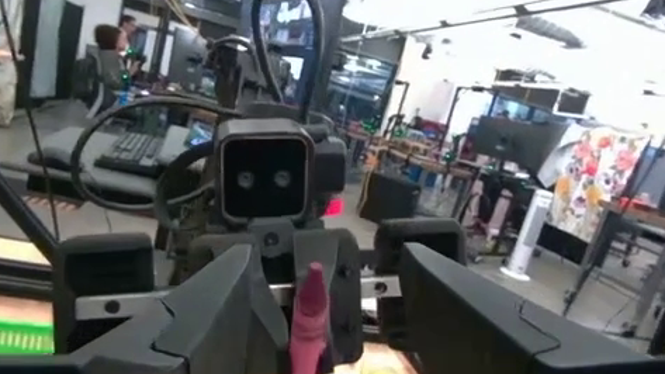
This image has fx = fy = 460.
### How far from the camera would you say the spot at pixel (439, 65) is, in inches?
Depth: 206 in.

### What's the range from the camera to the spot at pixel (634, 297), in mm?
Estimated at 4034 mm.

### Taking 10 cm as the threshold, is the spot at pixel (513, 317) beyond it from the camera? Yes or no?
No.

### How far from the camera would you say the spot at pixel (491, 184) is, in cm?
I'd estimate 459 cm.

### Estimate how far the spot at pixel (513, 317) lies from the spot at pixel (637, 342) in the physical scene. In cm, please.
They're about 405 cm apart.

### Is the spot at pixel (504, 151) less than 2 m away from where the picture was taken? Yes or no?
No.

